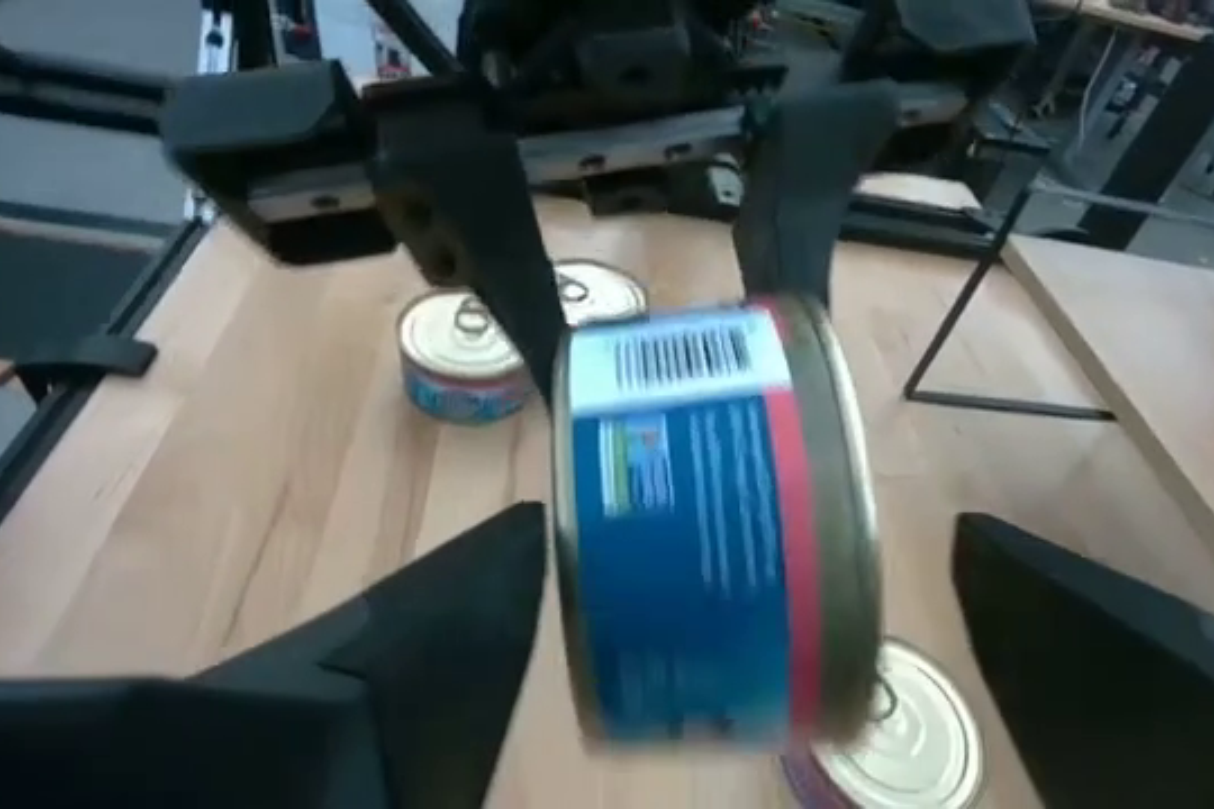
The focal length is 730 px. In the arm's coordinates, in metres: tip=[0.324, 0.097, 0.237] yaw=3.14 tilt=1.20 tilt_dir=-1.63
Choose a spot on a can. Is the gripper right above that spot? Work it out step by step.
Can: at (718, 560)
Where the gripper would land: (758, 532)
Gap right in the picture ≈ -0.007 m
Gap up in the picture ≈ -0.008 m
Picture right, in the arm's axes = (cos(yaw), sin(yaw)) = (cos(3.14), sin(3.14)) = (-1.000, 0.002)
Picture up, in the arm's axes = (-sin(yaw), cos(yaw)) = (-0.002, -1.000)
Move = gap right × picture right + gap up × picture up = -0.007 × (-1.000, 0.002) + (-0.008) × (-0.002, -1.000) = (0.007, 0.008) m
New position = tip + move = (0.324, 0.097) + (0.007, 0.008) = (0.331, 0.105) m
Distance to move = √(0.007² + 0.008²) = 0.011 m
Lined up (within 0.02 m)? 0.011 < 0.02, so yes
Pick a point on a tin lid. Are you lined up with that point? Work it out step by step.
Tin lid: at (453, 338)
Where the gripper would land: (758, 532)
Gap right in the picture ≈ -0.124 m
Gap up in the picture ≈ 0.282 m
Picture right, in the arm's axes = (cos(yaw), sin(yaw)) = (cos(3.14), sin(3.14)) = (-1.000, 0.002)
Picture up, in the arm's axes = (-sin(yaw), cos(yaw)) = (-0.002, -1.000)
Move = gap right × picture right + gap up × picture up = -0.124 × (-1.000, 0.002) + 0.282 × (-0.002, -1.000) = (0.123, -0.282) m
New position = tip + move = (0.324, 0.097) + (0.123, -0.282) = (0.447, -0.185) m
Distance to move = √(0.123² + (-0.282)²) = 0.308 m
Lined up (within 0.02 m)? 0.308 ≥ 0.02, so no
